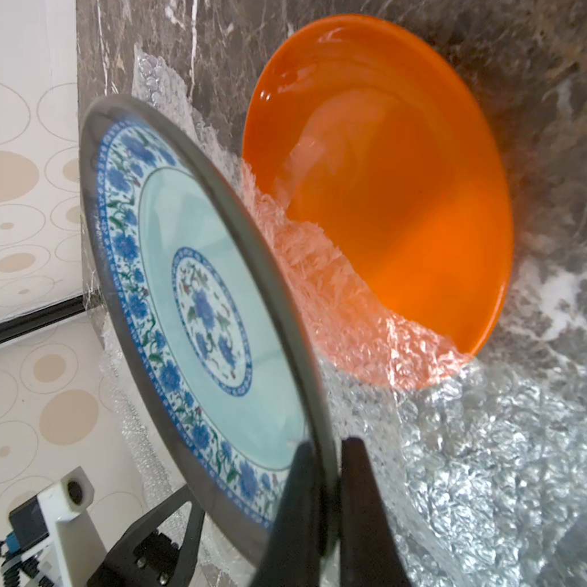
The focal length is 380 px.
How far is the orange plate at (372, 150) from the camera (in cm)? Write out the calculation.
Real size ≈ 12.7 cm
Opposite edges: (275, 53), (511, 271)
Size in the image = √((511 - 275)² + (271 - 53)²) = 321 px
Distance from the camera = focal length · real size / size in the image = 380 · 12.7 / 321 = 15.0 cm
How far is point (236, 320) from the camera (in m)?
0.121
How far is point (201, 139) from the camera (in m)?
0.279
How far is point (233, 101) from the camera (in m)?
0.238
